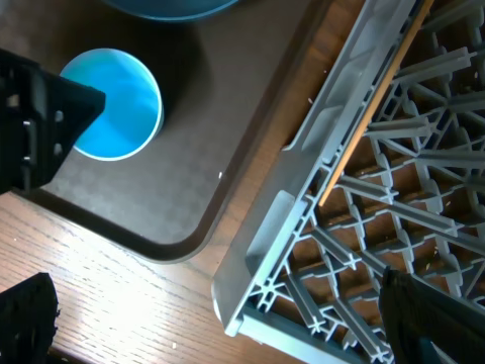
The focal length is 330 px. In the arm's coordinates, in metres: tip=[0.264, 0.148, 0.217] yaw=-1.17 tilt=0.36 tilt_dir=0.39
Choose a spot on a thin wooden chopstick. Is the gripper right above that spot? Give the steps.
Thin wooden chopstick: at (368, 116)
Where the gripper would land: (210, 201)
Error right in the image ≈ 0.107 m
Error up in the image ≈ 0.070 m
Image right, in the arm's axes = (cos(yaw), sin(yaw)) = (cos(-1.17), sin(-1.17)) = (0.390, -0.921)
Image up, in the arm's axes = (-sin(yaw), cos(yaw)) = (0.921, 0.390)
Move = error right * image right + error up * image up = 0.107 * (0.390, -0.921) + 0.070 * (0.921, 0.390) = (0.106, -0.071) m
Target = tip + move = (0.264, 0.148) + (0.106, -0.071) = (0.370, 0.077) m
Length of the move = sqrt(0.106^2 + (-0.071)^2) = 0.128 m
Lined up (within 0.02 m)? 0.128 >= 0.02, so no
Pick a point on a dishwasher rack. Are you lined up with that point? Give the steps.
Dishwasher rack: at (396, 202)
Where the gripper would land: (210, 201)
Error right in the image ≈ 0.171 m
Error up in the image ≈ 0.001 m
Image right, in the arm's axes = (cos(yaw), sin(yaw)) = (cos(-1.17), sin(-1.17)) = (0.390, -0.921)
Image up, in the arm's axes = (-sin(yaw), cos(yaw)) = (0.921, 0.390)
Move = error right * image right + error up * image up = 0.171 * (0.390, -0.921) + 0.001 * (0.921, 0.390) = (0.068, -0.157) m
Target = tip + move = (0.264, 0.148) + (0.068, -0.157) = (0.332, -0.009) m
Length of the move = sqrt(0.068^2 + (-0.157)^2) = 0.171 m
Lined up (within 0.02 m)? 0.171 >= 0.02, so no
